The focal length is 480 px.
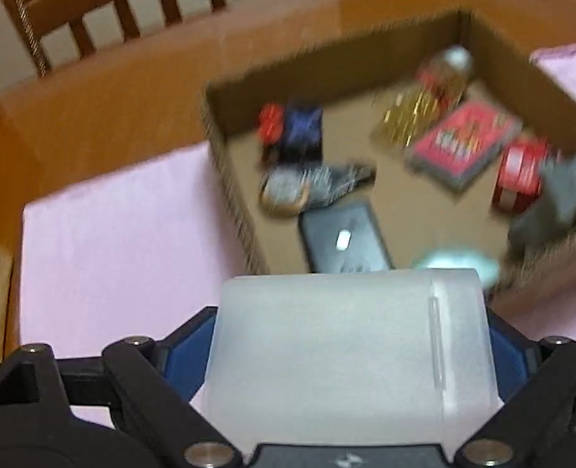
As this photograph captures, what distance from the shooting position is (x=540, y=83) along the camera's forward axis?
1.025ft

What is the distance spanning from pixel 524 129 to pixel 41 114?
1.723 ft

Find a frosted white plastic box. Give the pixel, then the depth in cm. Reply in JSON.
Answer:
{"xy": [348, 361], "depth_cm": 11.7}

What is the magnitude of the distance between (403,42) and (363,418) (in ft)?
1.18

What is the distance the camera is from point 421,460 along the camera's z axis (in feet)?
0.19

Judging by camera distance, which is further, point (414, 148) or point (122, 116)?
point (122, 116)

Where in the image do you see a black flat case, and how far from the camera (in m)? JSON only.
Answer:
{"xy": [348, 243], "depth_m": 0.308}

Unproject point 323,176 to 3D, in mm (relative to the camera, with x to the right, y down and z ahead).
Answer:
(26, -42, 345)

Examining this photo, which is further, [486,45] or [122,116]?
[122,116]

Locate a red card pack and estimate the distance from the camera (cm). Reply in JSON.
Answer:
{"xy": [466, 144], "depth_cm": 33.4}

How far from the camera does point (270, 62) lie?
365 millimetres

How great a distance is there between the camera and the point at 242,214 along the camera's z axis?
29.3 cm

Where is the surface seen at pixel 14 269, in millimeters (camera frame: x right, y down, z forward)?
(-249, 35, 379)

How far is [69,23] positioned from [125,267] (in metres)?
0.57

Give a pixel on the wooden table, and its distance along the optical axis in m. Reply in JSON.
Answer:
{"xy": [112, 100], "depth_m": 0.492}

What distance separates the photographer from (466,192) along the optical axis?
0.33 m

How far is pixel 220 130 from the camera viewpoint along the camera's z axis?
0.38 meters

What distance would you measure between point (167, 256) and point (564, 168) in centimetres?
28.5

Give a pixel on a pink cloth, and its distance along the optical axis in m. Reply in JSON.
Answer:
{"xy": [112, 246], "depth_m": 0.373}

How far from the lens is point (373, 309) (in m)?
0.12

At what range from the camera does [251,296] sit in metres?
0.13

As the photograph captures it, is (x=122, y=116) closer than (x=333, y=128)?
No
